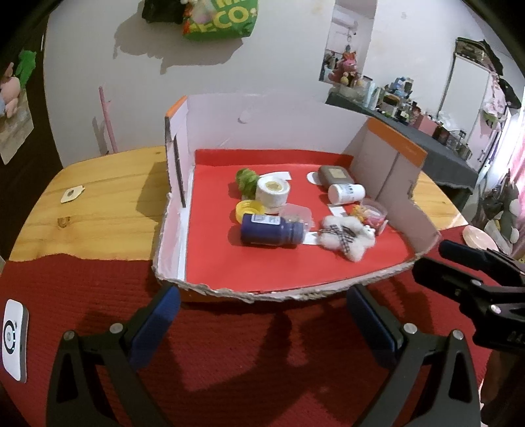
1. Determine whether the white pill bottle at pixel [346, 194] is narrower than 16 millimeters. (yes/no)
No.
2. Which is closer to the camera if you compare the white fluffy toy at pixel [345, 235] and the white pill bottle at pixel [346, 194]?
The white fluffy toy.
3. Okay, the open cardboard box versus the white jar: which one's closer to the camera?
The white jar.
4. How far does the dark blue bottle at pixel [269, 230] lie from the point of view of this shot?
174 millimeters.
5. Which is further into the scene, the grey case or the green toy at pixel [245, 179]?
The grey case.
